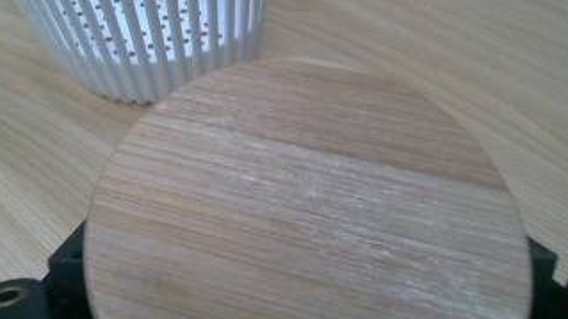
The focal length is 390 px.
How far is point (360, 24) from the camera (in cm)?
23.4
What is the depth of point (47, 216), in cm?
16.6
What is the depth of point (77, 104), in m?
0.20
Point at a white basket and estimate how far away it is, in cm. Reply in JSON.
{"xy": [178, 29], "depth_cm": 15.1}
